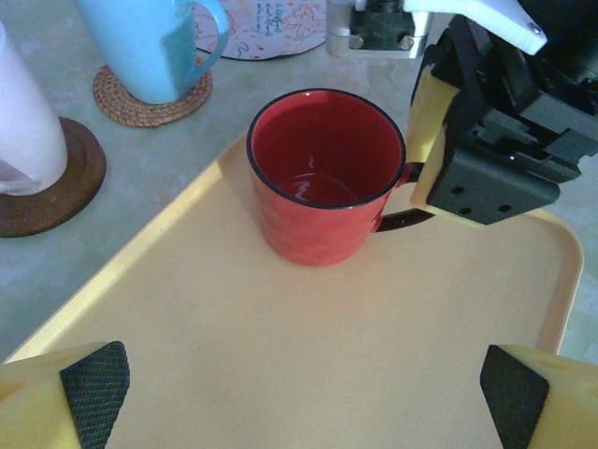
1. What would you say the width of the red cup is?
8.5 centimetres.
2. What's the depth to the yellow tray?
22.8 centimetres.
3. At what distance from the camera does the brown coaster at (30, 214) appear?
25.9 centimetres.
